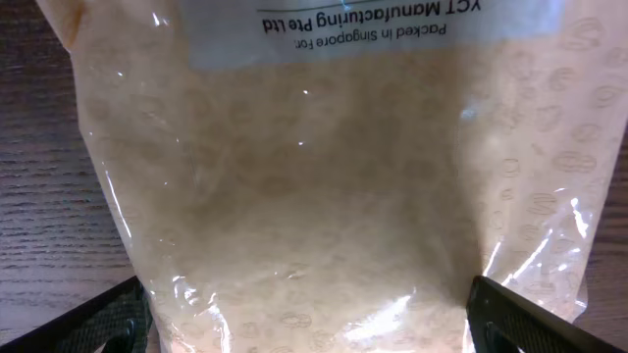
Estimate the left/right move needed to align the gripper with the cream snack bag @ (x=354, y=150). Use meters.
Compared with the fingertips, the cream snack bag @ (x=354, y=150) sits off to the side by 0.01 meters right.
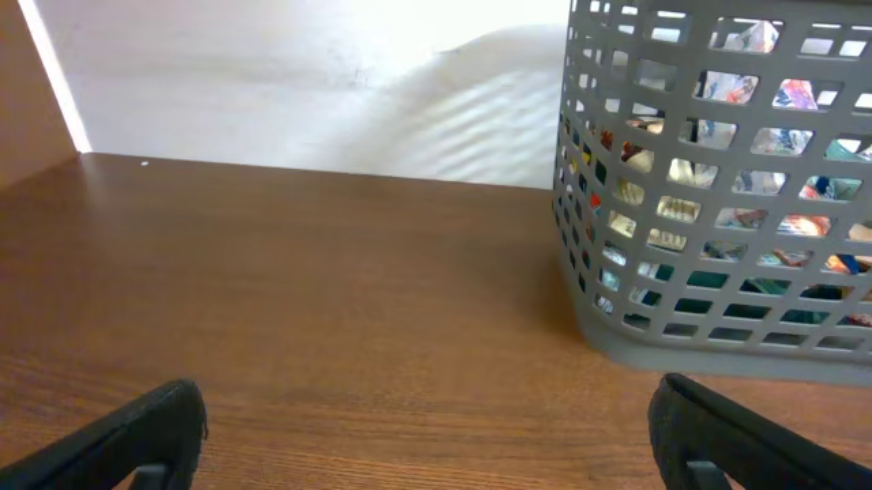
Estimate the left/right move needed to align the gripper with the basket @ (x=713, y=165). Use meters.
Compared with the fingertips, the basket @ (x=713, y=165) sits off to the side by 0.14 meters right.
